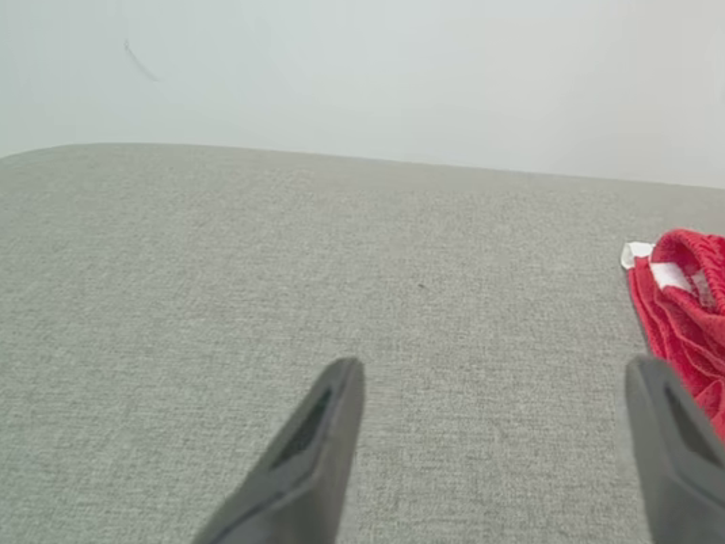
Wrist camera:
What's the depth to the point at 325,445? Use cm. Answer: 8.8
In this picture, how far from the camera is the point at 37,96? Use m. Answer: 0.652
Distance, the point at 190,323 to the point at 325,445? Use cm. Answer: 19.8
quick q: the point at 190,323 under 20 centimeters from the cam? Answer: nope
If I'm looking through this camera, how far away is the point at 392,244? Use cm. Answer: 32.9
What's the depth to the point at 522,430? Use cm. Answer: 21.7
